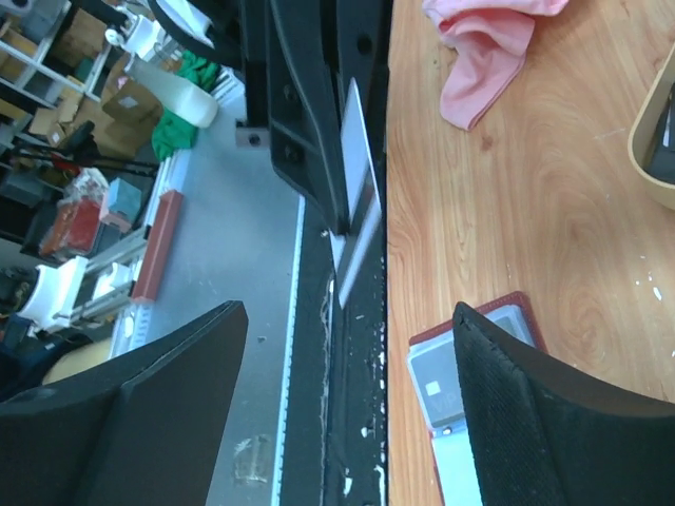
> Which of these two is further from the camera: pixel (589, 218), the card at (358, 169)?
Pixel (589, 218)
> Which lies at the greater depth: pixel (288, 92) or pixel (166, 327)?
Pixel (166, 327)
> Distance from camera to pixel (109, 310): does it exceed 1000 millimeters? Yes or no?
No
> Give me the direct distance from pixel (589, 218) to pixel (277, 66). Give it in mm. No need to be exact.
247 millimeters
